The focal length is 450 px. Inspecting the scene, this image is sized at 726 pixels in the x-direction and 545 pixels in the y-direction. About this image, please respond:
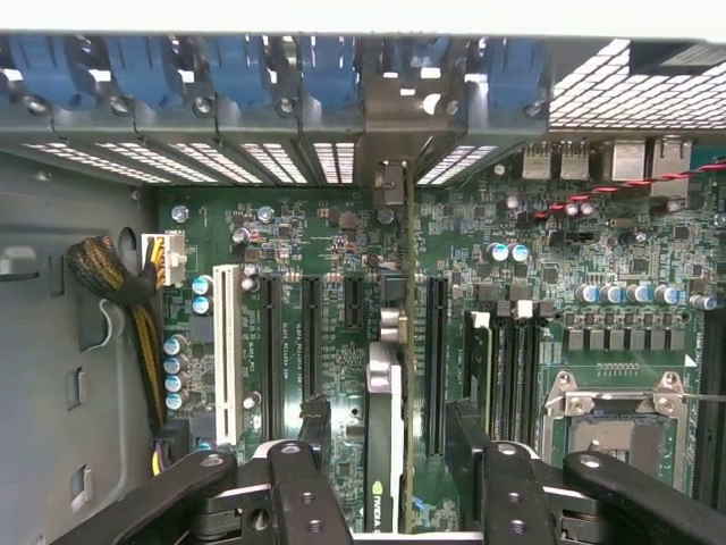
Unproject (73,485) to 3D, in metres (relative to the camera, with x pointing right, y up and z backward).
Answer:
(-0.106, -0.076, -0.163)

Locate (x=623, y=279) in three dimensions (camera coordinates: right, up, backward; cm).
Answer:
(13.2, -0.1, -22.4)

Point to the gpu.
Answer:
(383, 380)

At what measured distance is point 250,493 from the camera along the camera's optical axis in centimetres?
9.9

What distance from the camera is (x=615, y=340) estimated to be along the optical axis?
219 millimetres

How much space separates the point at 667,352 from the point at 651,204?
7.6 centimetres

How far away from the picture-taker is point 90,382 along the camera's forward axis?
0.17 m

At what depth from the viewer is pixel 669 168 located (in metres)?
0.19

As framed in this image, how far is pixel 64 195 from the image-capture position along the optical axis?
0.15 m

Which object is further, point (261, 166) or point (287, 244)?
point (287, 244)

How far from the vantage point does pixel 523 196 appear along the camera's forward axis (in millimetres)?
219

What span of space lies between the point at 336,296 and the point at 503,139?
125 millimetres

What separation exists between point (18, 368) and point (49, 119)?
0.08m

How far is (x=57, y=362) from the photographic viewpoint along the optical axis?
0.15m

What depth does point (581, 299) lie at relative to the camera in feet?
0.72

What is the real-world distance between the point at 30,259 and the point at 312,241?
114mm

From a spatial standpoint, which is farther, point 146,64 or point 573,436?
point 573,436

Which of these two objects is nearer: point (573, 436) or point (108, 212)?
point (108, 212)

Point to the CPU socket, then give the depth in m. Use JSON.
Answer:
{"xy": [618, 419], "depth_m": 0.227}
